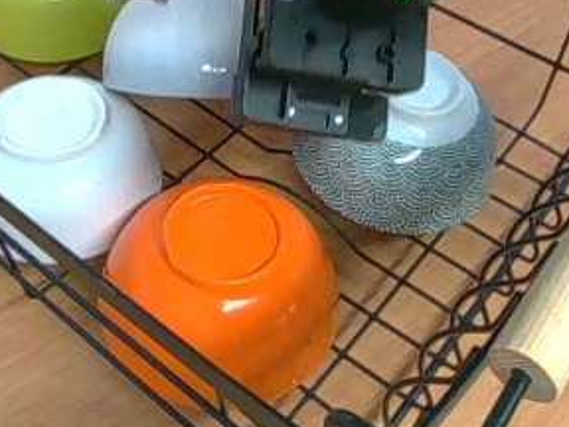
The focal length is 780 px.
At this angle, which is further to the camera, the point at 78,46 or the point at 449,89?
the point at 78,46

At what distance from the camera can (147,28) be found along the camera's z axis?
371 millimetres

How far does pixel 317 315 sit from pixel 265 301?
0.110ft

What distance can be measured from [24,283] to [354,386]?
178 millimetres

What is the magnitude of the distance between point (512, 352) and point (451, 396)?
4.2cm

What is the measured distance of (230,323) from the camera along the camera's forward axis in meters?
0.333

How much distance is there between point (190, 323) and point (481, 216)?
198 millimetres

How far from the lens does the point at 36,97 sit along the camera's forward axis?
39.3 centimetres

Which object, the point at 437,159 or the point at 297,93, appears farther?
the point at 437,159

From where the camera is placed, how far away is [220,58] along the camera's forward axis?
368 millimetres

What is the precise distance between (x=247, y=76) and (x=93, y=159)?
0.129 metres

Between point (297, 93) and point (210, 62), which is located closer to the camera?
point (297, 93)

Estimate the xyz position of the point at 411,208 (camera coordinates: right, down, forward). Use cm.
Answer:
(6.6, -0.3, 41.2)

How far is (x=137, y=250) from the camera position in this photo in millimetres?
348

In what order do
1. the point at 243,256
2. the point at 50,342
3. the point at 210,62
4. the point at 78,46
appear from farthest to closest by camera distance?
the point at 78,46, the point at 50,342, the point at 210,62, the point at 243,256

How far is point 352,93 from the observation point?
305 mm

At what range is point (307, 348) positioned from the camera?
36.1 cm

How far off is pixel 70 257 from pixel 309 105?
10.7 cm

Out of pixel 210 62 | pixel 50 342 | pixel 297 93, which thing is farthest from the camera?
pixel 50 342

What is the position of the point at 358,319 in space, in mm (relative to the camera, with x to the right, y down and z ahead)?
(38, 54, 409)

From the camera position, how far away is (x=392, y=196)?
410 mm

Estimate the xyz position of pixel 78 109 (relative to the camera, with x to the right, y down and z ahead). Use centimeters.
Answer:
(-10.7, -5.4, 39.2)

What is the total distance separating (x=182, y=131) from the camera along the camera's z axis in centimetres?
47.3
